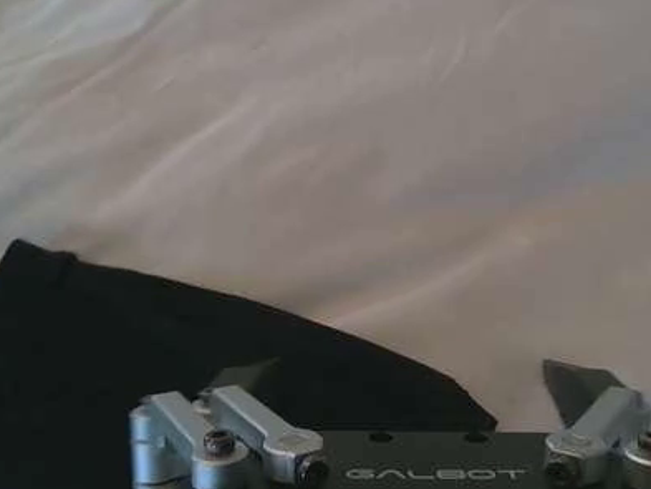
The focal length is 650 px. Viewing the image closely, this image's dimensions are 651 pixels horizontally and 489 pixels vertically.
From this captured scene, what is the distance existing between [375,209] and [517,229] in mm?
58

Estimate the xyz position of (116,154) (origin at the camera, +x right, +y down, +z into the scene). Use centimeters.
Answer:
(-9.9, -4.3, 31.8)

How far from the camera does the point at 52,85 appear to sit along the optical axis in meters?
0.362

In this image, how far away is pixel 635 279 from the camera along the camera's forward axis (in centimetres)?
22.9

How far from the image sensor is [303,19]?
34.9 centimetres

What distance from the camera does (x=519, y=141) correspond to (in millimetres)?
270

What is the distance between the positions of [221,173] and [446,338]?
0.422 ft

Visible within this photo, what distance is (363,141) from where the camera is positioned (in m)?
0.287

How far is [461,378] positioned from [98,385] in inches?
4.93

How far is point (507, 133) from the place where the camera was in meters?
0.273

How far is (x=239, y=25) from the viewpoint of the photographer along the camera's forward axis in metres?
0.358

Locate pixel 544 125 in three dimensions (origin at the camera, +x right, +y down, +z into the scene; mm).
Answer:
(95, -52, 272)

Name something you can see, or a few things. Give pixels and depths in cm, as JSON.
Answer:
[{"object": "shirt", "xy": [58, 388], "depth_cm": 23.5}]

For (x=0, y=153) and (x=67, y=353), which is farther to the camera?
(x=0, y=153)

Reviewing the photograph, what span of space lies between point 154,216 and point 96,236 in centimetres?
2.6

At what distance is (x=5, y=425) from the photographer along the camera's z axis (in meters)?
0.231

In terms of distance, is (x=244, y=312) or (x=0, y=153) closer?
(x=244, y=312)

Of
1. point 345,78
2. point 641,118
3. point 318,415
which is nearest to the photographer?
point 318,415
